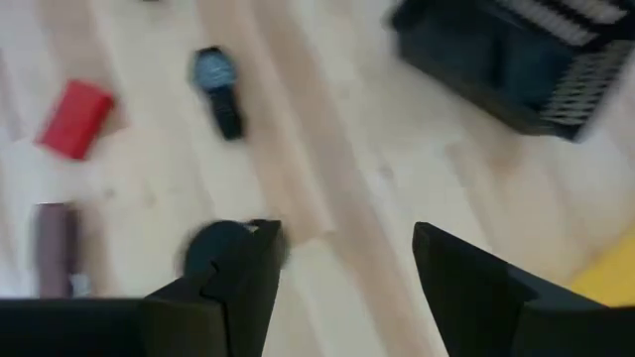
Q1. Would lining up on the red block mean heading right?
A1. No.

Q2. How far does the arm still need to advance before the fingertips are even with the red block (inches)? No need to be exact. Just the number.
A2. 7

